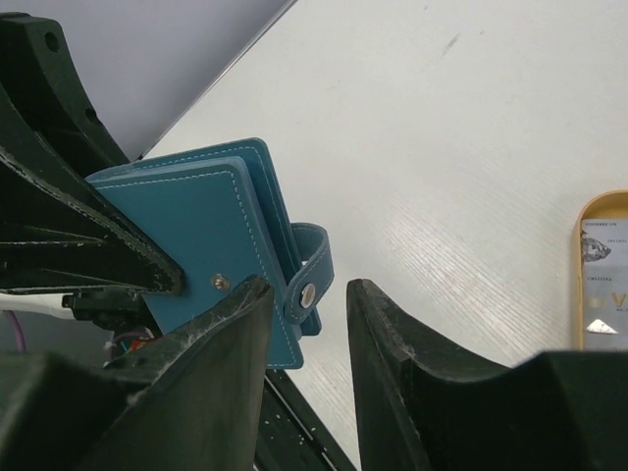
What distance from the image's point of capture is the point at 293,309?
184 mm

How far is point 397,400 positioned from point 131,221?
14.5 cm

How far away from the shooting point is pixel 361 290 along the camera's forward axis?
0.405ft

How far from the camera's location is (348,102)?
0.566 metres

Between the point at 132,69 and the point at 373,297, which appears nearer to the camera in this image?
the point at 373,297

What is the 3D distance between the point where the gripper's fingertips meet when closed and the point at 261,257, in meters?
0.029

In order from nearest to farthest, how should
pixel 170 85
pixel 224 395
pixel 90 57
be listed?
pixel 224 395, pixel 90 57, pixel 170 85

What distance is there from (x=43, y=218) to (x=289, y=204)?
390 millimetres

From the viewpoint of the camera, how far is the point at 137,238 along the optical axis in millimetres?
172

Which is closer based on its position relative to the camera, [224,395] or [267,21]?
[224,395]

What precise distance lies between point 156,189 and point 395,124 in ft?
1.373

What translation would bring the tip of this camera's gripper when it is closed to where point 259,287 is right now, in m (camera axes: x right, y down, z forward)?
(-0.014, -0.002, -0.021)

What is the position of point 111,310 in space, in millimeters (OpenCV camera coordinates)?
(-211, 78, 439)

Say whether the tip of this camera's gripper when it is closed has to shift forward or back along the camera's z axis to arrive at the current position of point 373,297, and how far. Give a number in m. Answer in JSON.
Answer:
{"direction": "back", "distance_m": 0.033}

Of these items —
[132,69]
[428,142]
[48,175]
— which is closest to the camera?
[48,175]

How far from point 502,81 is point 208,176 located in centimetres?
45.6

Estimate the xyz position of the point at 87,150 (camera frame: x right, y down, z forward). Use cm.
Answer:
(-9.7, -3.6, 18.0)

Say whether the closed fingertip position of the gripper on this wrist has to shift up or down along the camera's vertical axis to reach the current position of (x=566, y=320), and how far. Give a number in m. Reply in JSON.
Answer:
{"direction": "down", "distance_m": 0.062}

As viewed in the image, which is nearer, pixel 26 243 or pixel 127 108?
pixel 26 243

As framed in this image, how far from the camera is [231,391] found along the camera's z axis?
8.1cm

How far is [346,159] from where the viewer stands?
0.538 meters

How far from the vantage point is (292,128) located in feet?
1.925

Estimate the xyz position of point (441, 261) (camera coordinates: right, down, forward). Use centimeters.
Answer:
(13.7, 2.8, 45.5)

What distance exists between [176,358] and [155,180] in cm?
10.4

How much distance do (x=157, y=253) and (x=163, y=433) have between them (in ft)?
0.429

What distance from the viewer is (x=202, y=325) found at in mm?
96

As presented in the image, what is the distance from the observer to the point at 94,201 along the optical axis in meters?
0.165
